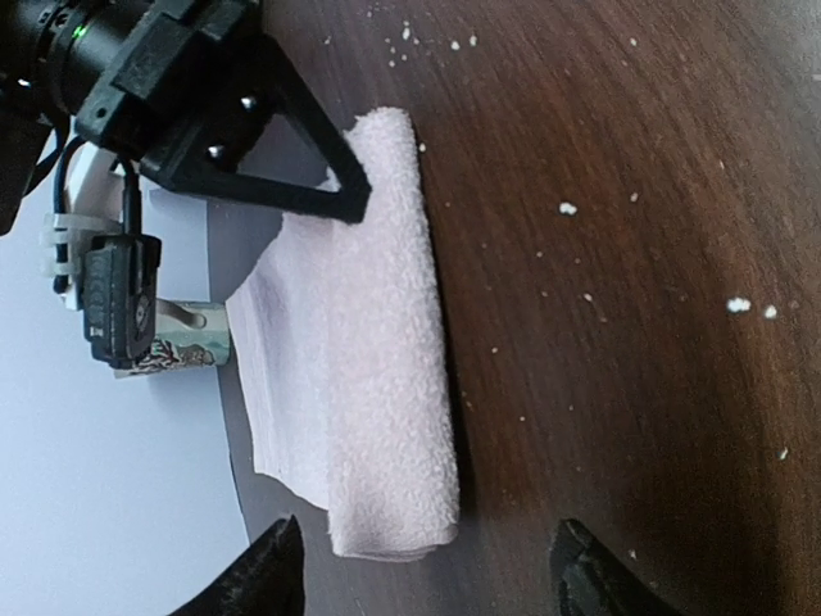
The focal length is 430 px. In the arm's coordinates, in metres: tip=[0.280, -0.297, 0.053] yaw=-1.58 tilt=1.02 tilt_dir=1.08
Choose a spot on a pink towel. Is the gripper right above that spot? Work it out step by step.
Pink towel: at (335, 317)
Spot straight below the gripper: (540, 501)
Error right in the image ≈ -0.069 m
Error up in the image ≈ 0.053 m
Image right, in the arm's axes = (cos(yaw), sin(yaw)) = (cos(-1.58), sin(-1.58)) = (-0.009, -1.000)
Image up, in the arm's axes = (-sin(yaw), cos(yaw)) = (1.000, -0.009)
Move = error right × image right + error up × image up = -0.069 × (-0.009, -1.000) + 0.053 × (1.000, -0.009) = (0.054, 0.069) m
Goal = tip + move = (0.280, -0.297) + (0.054, 0.069) = (0.334, -0.228) m
Distance to move = √(0.054² + 0.069²) = 0.088 m
Lined up (within 0.02 m)? 0.088 ≥ 0.02, so no
